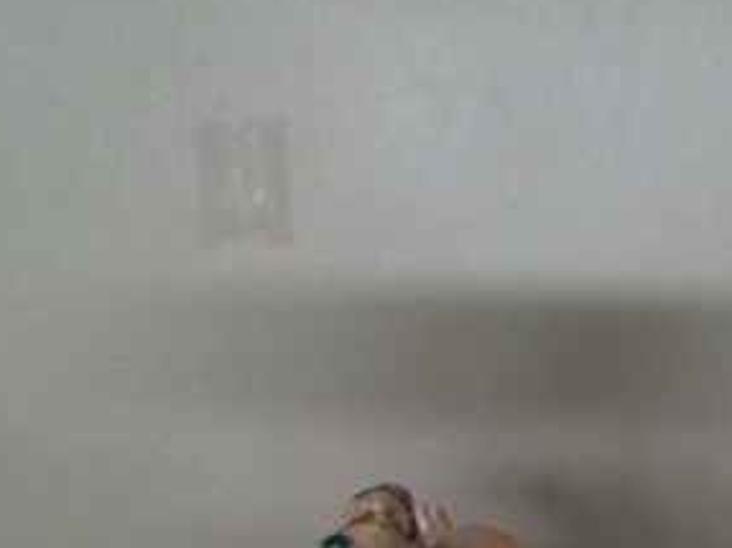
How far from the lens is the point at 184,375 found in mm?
249

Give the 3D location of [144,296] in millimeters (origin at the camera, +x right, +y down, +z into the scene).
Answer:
(-52, 6, 250)

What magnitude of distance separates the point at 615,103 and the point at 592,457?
0.272ft

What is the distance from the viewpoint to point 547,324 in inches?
8.98

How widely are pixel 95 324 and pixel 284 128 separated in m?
0.067

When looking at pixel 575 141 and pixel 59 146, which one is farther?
pixel 59 146

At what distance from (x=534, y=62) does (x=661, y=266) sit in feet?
0.181

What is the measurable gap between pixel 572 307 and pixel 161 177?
0.102 metres

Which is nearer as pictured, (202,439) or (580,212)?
(580,212)

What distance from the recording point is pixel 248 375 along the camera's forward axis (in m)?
0.245

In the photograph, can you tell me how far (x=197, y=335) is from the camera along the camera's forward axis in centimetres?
24.7

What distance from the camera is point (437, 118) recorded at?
0.231 m

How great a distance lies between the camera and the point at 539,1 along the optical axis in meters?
0.223

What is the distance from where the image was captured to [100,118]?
24.9cm

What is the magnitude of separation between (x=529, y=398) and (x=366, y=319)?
43 mm

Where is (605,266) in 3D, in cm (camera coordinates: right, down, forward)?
(5.5, -0.2, 22.4)

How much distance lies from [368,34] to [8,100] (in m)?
0.088

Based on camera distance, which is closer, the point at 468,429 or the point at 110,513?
the point at 468,429

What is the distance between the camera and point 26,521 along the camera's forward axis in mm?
261

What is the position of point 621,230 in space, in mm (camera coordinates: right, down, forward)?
(59, -10, 223)

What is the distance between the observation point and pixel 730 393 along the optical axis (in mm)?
219
